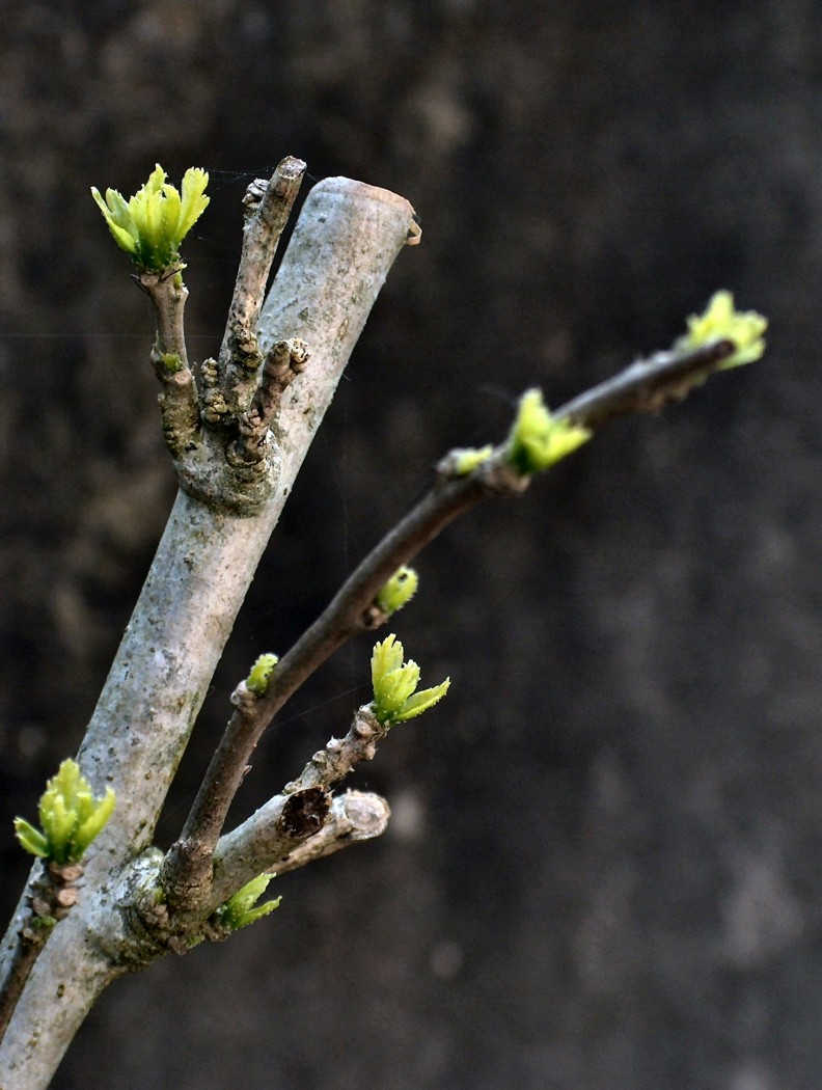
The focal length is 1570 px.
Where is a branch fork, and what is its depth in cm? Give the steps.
Location: (235, 378)
Endpoints: (209, 502), (257, 179)
Apparent size = √((257 - 209)² + (502 - 179)²) = 327 px
Actual size ≈ 5.6 cm
Distance from the camera = focal length × actual size / apparent size = 1570 × 5.6 / 327 = 26.9 cm
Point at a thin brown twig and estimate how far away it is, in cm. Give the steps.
Location: (375, 575)
Endpoints: (161, 876), (729, 341)
Apparent size = √((729 - 161)² + (876 - 341)²) = 780 px
Actual size ≈ 10.8 cm
Distance from the camera = focal length × actual size / apparent size = 1570 × 10.8 / 780 = 21.7 cm
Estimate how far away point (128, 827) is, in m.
0.272
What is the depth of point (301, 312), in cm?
28.7
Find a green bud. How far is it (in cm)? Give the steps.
Location: (155, 217)
Endpoints: (116, 243), (208, 181)
Apparent size = √((208 - 116)² + (243 - 181)²) = 111 px
Actual size ≈ 1.7 cm
Distance from the camera = focal length × actual size / apparent size = 1570 × 1.7 / 111 = 24.0 cm
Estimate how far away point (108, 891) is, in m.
0.271
